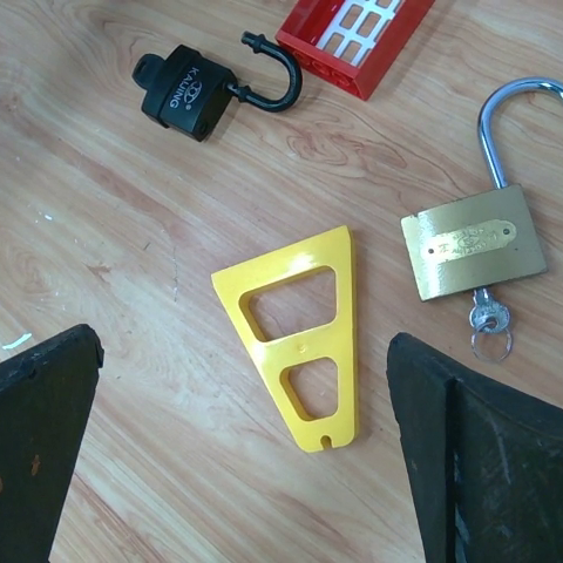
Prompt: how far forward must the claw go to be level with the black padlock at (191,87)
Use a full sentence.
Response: In the pointing direction, the distance still to close between the jaws and the black padlock at (191,87) is 24.1 cm.

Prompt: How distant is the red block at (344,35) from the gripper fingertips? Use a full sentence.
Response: The red block at (344,35) lies roughly 26.3 cm from the fingertips.

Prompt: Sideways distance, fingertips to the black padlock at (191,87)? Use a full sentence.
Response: To be in line with the black padlock at (191,87), the fingertips should slide 4.3 cm left.

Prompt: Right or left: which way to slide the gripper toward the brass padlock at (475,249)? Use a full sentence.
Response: To line up with the brass padlock at (475,249), the gripper must shift right.

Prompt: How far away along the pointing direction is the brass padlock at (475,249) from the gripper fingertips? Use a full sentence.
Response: The brass padlock at (475,249) lies ahead of the gripper tips, along the gripper axis, by 10.5 cm.

